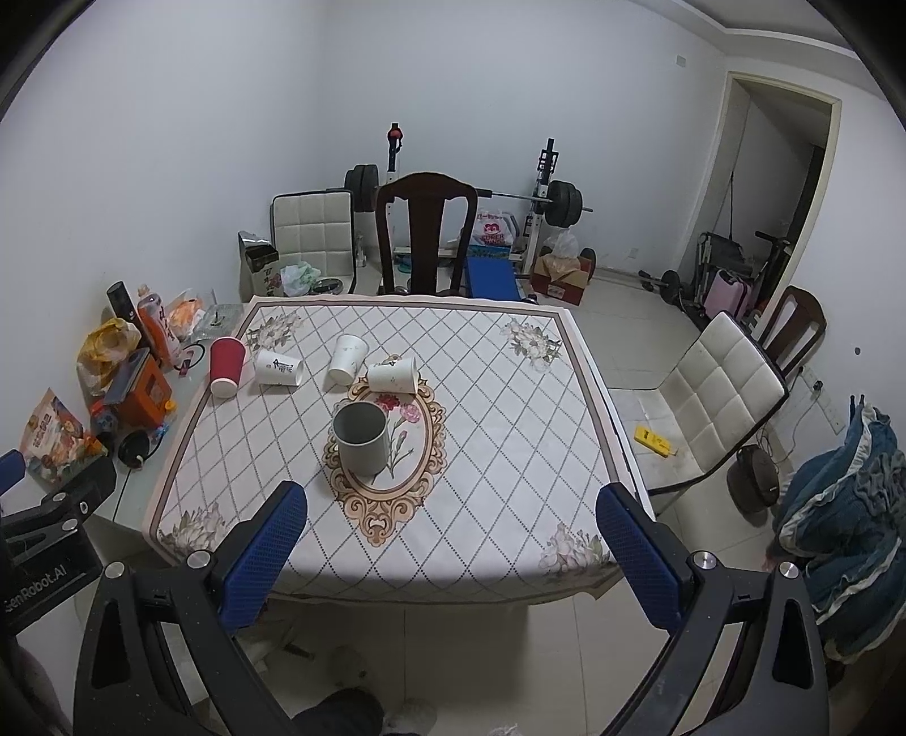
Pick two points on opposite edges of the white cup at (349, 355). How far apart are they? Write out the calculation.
Physical span ≈ 10.4 cm
Edges: (339, 384), (356, 336)
Span in pixels = √((356 - 339)² + (384 - 336)²) = 51 px
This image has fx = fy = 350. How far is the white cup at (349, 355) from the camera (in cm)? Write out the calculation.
Distance from the camera = focal length × physical span / span in pixels = 350 × 10.4 / 51 = 71.4 cm
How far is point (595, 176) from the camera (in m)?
2.133
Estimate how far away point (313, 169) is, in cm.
173.7
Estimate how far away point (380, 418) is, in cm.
53.4
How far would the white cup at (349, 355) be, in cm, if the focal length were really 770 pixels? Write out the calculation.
Distance from the camera = focal length × physical span / span in pixels = 770 × 10.4 / 51 = 157.0 cm
